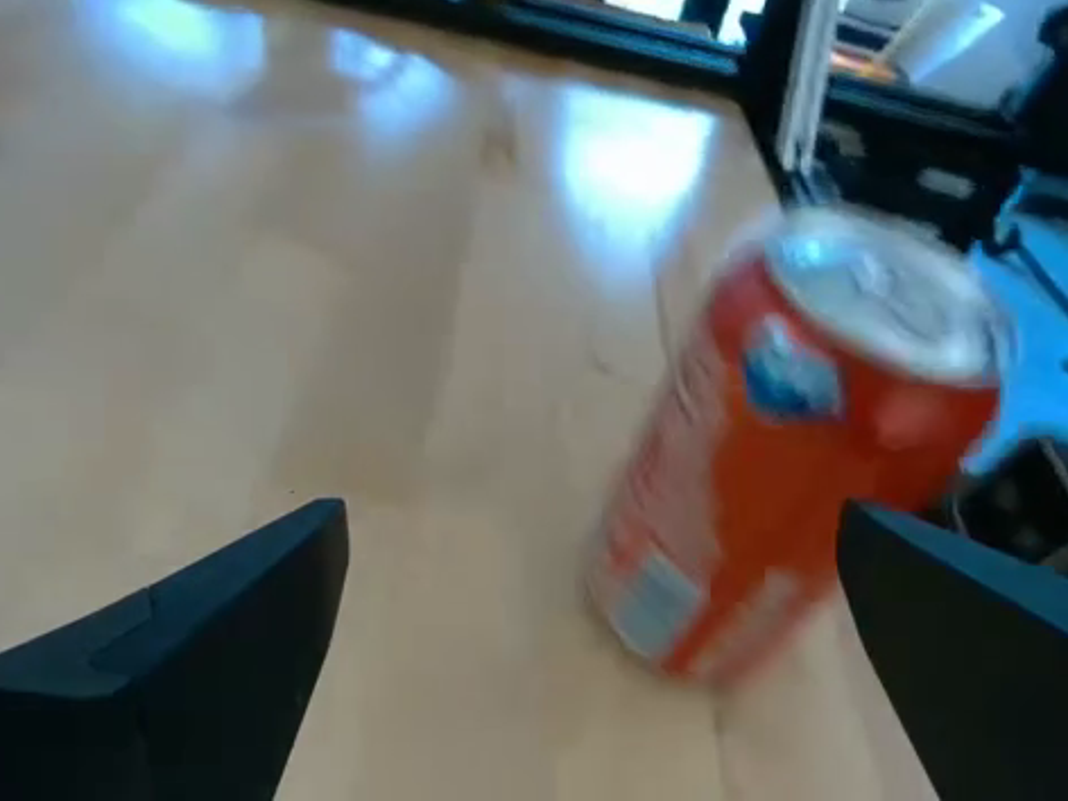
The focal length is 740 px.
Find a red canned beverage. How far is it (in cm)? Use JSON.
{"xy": [824, 408], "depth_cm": 13.6}
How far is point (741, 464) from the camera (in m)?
0.152
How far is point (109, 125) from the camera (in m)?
0.353
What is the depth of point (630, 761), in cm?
19.2
